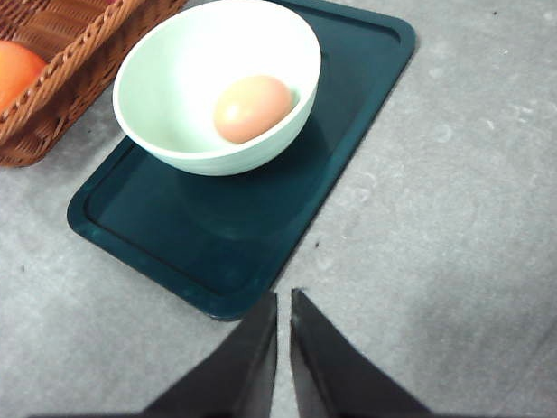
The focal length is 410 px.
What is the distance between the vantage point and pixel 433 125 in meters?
0.284

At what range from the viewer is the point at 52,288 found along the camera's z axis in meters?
0.275

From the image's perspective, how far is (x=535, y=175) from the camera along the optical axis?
255 mm

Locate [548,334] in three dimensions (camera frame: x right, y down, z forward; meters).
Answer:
(0.142, 0.066, 0.215)

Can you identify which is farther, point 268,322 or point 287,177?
point 287,177

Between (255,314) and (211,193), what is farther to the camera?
(211,193)

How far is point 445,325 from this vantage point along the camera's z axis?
8.86 inches

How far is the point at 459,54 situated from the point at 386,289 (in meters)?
0.193

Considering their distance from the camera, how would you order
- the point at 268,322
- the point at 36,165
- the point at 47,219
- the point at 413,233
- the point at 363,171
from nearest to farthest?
1. the point at 268,322
2. the point at 413,233
3. the point at 363,171
4. the point at 47,219
5. the point at 36,165

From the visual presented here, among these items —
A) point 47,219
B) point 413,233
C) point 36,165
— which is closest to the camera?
point 413,233

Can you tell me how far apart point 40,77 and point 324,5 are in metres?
0.229

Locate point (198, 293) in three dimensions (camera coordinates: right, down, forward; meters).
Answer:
(-0.049, 0.052, 0.249)

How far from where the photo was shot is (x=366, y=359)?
0.275ft

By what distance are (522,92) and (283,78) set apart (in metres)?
0.167

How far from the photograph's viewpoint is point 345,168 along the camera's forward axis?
0.281m

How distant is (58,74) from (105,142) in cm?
6.0

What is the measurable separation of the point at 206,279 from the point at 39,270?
122 mm

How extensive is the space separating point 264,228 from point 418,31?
0.679 ft

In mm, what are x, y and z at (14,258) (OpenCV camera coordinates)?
(-185, 35, 291)

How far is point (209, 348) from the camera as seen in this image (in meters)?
0.240

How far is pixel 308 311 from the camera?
10.8 centimetres

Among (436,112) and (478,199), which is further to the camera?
(436,112)

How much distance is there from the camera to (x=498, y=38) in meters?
0.310
